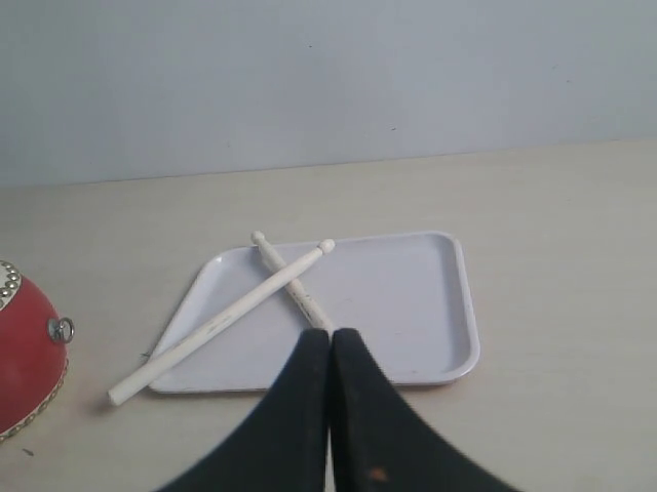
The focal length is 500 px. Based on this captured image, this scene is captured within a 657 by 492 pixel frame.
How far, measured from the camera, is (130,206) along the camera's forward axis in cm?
73.0

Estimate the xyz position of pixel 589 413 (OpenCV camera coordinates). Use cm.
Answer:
(16.3, 11.6, 31.6)

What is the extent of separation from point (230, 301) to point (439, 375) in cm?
21.6

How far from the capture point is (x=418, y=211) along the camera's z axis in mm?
567

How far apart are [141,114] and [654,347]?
691 millimetres

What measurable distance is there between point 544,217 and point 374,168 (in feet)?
0.809

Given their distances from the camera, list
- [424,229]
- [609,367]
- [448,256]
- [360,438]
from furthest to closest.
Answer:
[424,229] → [448,256] → [609,367] → [360,438]

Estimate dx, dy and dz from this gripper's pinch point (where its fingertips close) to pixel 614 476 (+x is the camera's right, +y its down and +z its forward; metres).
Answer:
(0.157, 0.104, 0.160)

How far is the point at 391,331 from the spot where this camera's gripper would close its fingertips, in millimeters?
294

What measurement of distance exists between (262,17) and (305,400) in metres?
0.630

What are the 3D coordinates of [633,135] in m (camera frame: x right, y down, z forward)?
(0.372, -0.109, 0.618)

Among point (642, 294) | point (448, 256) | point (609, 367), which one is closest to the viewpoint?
point (609, 367)

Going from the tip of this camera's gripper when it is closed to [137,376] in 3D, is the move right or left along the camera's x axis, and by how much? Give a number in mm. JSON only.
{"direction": "left", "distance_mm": 148}

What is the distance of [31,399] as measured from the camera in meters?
0.385

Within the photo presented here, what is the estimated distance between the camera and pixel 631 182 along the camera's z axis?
1.766 feet

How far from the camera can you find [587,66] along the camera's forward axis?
586 mm

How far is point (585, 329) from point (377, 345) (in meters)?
0.153

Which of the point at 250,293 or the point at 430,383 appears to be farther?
the point at 250,293

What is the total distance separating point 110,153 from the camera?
80.9cm

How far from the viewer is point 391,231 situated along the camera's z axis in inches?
21.27

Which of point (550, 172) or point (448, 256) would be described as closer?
point (448, 256)

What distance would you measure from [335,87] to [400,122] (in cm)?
9.8

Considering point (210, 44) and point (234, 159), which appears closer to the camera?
point (210, 44)

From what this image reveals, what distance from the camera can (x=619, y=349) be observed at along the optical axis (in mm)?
354

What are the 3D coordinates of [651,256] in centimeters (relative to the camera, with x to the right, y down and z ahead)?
(27.4, 2.6, 43.1)

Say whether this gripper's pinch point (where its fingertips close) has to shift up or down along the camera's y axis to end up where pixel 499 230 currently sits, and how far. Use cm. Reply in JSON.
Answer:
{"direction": "up", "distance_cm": 2.9}

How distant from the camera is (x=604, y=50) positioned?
573 mm
